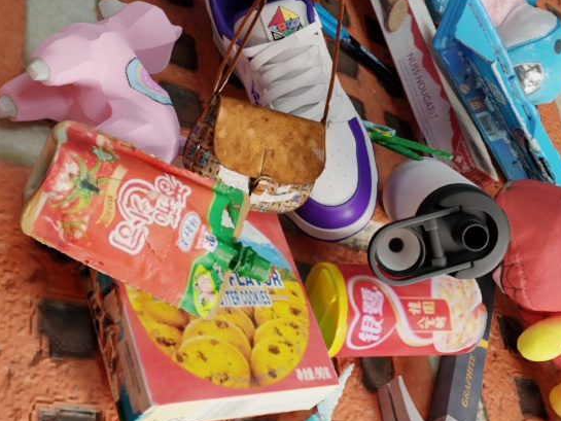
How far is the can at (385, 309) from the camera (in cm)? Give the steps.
Edges: (312, 309), (486, 309)
Real size across the view ≈ 12.7 cm
Size in the image = 486 - 312 = 174 px
Focal length ≈ 940 px
Depth = focal length · real size / size in the image = 940 · 12.7 / 174 = 68.6 cm
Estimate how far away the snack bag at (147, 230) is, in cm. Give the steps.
Edges: (32, 169), (271, 277)
Real size across the view ≈ 15.6 cm
Size in the image = √((271 - 32)² + (277 - 169)²) = 262 px
Depth = focal length · real size / size in the image = 940 · 15.6 / 262 = 56.0 cm
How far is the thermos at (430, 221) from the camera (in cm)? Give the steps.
Edges: (370, 239), (510, 239)
Real size across the view ≈ 10.6 cm
Size in the image = 510 - 370 = 140 px
Depth = focal length · real size / size in the image = 940 · 10.6 / 140 = 71.2 cm
